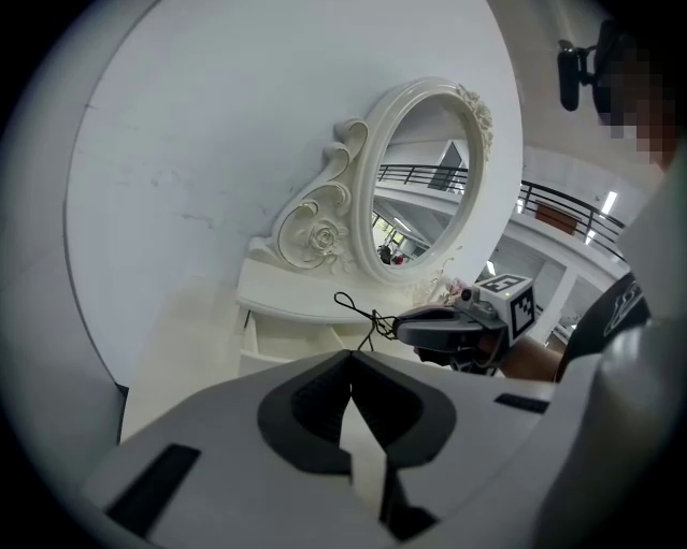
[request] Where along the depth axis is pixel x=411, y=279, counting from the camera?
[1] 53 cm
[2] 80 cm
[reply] [1] 53 cm
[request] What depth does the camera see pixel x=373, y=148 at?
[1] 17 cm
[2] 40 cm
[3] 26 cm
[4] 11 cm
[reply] [3] 26 cm
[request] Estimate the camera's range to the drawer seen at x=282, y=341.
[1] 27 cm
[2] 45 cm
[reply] [1] 27 cm
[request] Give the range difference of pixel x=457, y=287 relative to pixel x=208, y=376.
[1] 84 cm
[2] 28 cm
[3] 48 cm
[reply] [3] 48 cm
